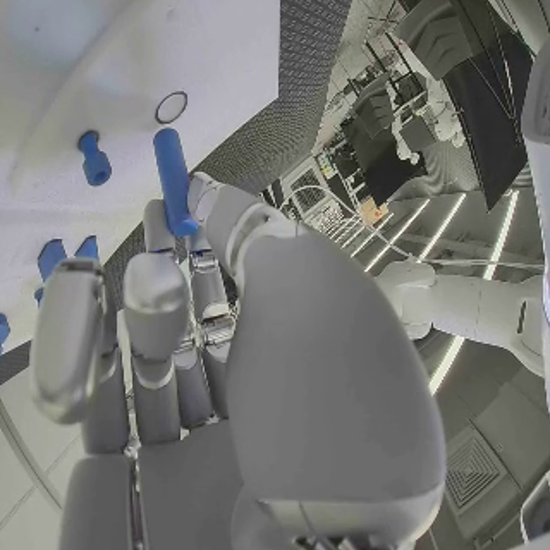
1. Distance to point (430, 67) exceeds distance to point (124, 100) by how much (centimetres)?
98.1 centimeters
2. What is the depth value of point (420, 165) (centimetres)?
274.7 centimeters
3. Which lies at a shorter distance from the camera: point (193, 28) or point (134, 174)?
point (193, 28)
4. I need to know: is point (416, 327) nearer the camera than point (260, 183) is? Reply YES or NO.
YES
5. What's the spatial distance between point (134, 174) and point (260, 183) (centimetres)?
37.0 centimeters
6. How far is point (124, 100) to point (416, 327) (centimetres)?
47.7 centimeters
